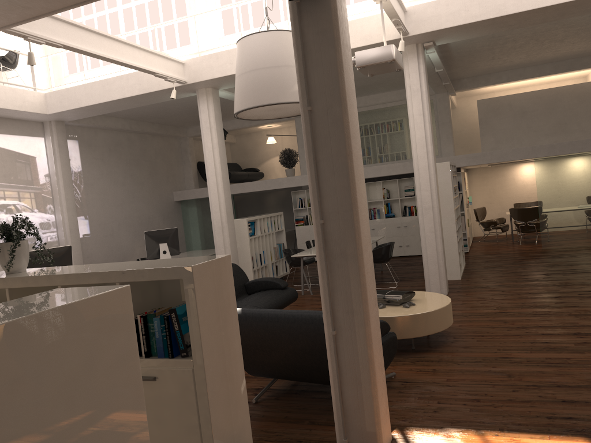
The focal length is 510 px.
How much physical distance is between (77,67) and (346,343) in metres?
12.2

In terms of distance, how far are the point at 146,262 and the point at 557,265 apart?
431 inches

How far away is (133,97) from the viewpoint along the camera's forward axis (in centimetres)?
1187

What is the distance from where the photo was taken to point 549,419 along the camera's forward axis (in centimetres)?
471

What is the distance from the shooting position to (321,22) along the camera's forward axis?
13.7ft

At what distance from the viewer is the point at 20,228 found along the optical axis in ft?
14.7

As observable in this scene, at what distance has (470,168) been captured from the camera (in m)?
18.5

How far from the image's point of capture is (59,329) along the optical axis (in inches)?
93.1

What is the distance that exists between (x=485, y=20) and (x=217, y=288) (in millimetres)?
7689

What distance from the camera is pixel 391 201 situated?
16.7 meters

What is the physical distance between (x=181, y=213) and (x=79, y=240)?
5.54 m

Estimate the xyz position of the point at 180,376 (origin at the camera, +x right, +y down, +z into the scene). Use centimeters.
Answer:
(-79, 107, 352)

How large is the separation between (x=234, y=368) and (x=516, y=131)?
47.7ft

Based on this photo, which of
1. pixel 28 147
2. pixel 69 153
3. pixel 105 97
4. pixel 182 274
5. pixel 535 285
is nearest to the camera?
pixel 182 274

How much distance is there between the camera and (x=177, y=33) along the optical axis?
12.4 metres

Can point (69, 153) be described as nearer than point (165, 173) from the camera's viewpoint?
Yes

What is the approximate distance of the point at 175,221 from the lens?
61.6ft

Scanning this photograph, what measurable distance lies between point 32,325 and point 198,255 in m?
12.4

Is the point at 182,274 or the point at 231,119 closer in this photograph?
the point at 182,274

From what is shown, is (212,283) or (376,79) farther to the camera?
(376,79)

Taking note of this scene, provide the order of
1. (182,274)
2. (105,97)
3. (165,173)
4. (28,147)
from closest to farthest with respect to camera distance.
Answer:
(182,274) < (105,97) < (28,147) < (165,173)

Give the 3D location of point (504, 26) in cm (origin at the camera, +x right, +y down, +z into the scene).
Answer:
(387, -361, 948)

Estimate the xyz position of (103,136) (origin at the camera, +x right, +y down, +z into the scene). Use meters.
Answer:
(-5.87, -2.60, 15.62)
